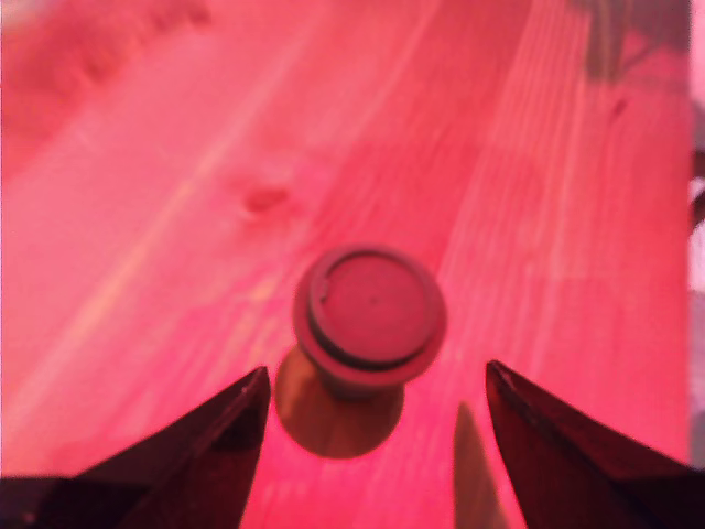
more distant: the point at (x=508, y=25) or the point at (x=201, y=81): point at (x=508, y=25)
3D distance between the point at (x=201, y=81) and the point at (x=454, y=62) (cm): 11.0
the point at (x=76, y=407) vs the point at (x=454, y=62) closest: point at (x=76, y=407)
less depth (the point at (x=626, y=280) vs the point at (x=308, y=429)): point at (x=308, y=429)
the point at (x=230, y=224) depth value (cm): 16.5
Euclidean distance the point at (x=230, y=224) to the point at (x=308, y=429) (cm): 7.1
